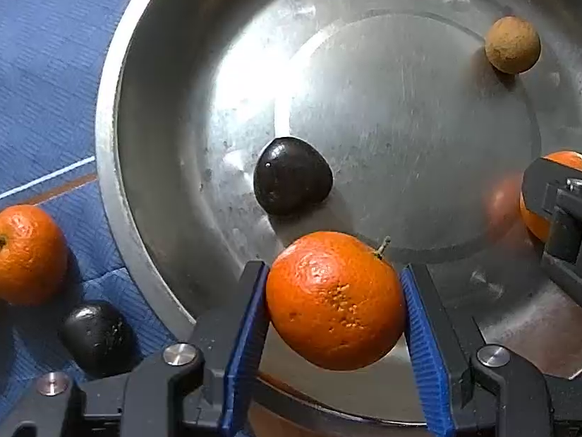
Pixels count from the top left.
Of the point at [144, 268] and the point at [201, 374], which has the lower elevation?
the point at [144, 268]
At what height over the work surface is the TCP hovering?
0.7 inches
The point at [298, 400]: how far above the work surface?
1.2 inches
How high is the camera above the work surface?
5.9 inches
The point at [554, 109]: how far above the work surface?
0.0 inches
